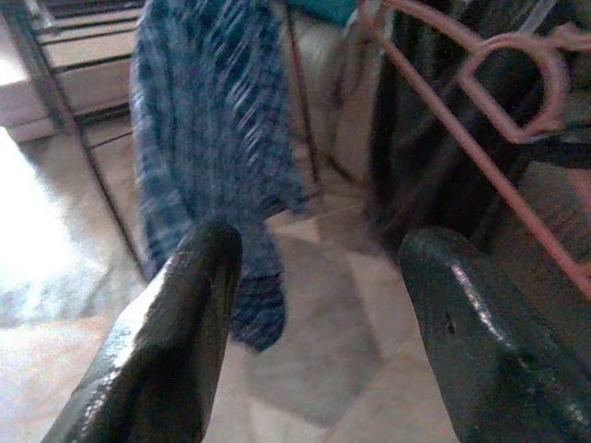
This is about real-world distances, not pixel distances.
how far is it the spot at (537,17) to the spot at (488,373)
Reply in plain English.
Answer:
That's roughly 46.5cm.
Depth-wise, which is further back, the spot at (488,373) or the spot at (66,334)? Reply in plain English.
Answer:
It's the spot at (66,334).
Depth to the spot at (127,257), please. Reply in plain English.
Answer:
Roughly 95.8cm from the viewpoint.
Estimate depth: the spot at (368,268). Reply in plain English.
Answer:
I'd say 98.8cm.
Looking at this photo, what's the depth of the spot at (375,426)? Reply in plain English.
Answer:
It's about 73.8cm away.
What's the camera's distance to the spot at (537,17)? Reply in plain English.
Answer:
That's 39.3cm.
